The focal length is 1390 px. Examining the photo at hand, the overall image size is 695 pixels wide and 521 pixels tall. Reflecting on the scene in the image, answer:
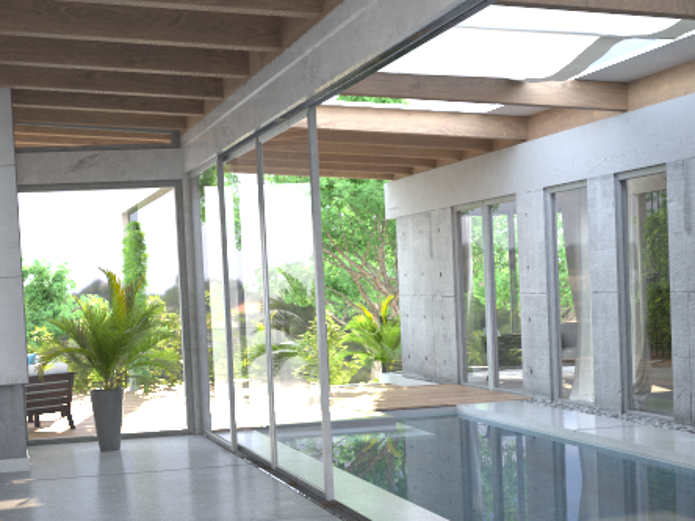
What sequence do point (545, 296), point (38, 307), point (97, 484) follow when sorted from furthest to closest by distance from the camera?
point (545, 296) > point (38, 307) > point (97, 484)

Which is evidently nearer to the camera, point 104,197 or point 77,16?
point 77,16

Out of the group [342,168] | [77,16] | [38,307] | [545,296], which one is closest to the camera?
[77,16]

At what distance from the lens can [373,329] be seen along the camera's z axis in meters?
22.8

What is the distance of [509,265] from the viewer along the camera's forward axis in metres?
17.6

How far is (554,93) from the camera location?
14217 millimetres

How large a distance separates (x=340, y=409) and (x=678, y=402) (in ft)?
14.6

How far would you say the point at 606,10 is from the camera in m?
9.82

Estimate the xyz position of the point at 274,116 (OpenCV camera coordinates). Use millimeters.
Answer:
(-530, -1032, 10114)

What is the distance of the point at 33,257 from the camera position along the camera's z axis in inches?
557

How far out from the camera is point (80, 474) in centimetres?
1156

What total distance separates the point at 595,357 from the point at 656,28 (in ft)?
16.3

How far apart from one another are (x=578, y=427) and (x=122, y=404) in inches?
173

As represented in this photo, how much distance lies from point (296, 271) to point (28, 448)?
4.92 metres

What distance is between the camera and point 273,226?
432 inches

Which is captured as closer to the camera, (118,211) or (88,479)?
(88,479)

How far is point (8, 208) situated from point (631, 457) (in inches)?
226

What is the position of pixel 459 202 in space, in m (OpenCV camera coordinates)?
(1.51, -0.77, 19.08)

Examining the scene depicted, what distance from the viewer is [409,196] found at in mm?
21224

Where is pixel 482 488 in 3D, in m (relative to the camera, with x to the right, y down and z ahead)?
(1.00, 1.70, 10.28)

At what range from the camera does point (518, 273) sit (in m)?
17.1

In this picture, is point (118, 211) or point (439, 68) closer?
point (439, 68)

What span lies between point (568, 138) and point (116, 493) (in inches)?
289
